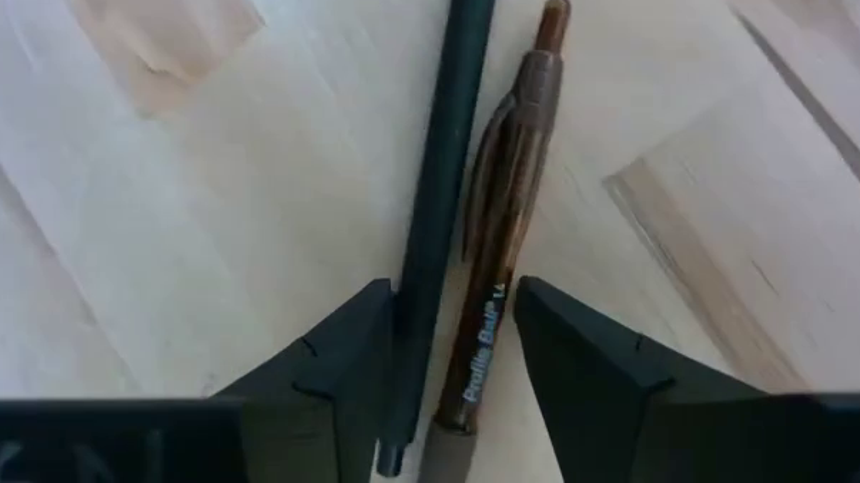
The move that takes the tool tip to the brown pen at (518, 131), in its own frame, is one centimetre to the right, four centimetres up and zero centimetres back.
